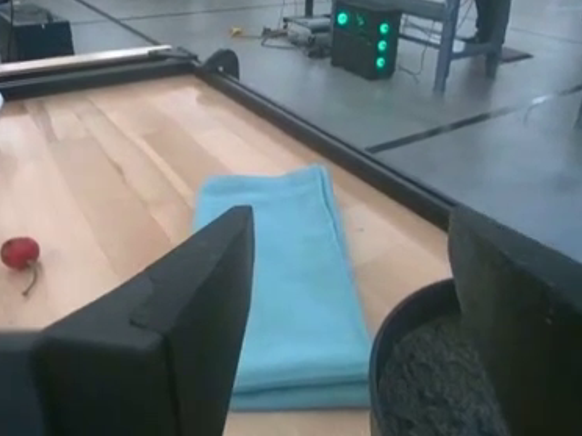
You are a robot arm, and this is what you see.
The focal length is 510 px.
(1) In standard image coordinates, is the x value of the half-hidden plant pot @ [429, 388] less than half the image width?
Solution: No
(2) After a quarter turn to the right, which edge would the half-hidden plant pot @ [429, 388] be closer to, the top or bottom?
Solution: Bottom
